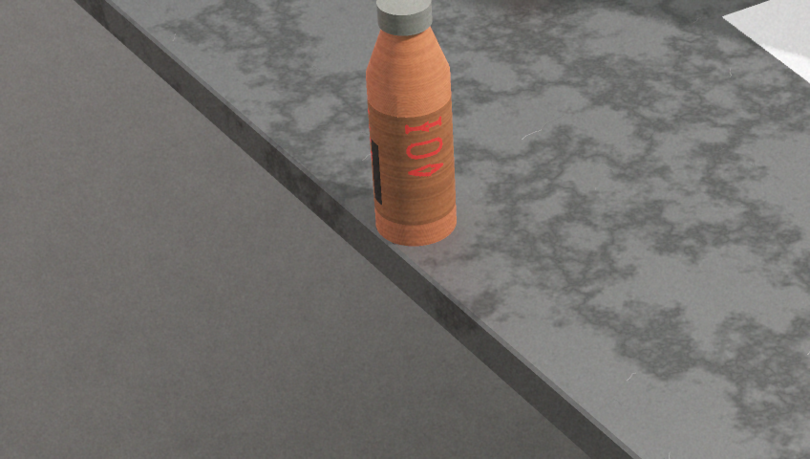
- Which is closer to where the photo was taken from, the spot at pixel (0,91) or the bottle seen at (411,127)?
= bottle seen at (411,127)
- How far into the scene is the spot at pixel (578,379), counting from the camera (feet)? Round it.
= 4
- what's the real distance the bottle seen at (411,127) to the spot at pixel (0,91)
Use feet. Round it.
= 5
- Range to the spot at pixel (61,330) (feet)? Round it.
= 8
- How far does the spot at pixel (374,168) lie from the point of view of this shot (feet)? Round it.
= 4
- Find the distance between the spot at pixel (61,330) and the spot at pixel (415,98). Use feet. Round it.
= 4
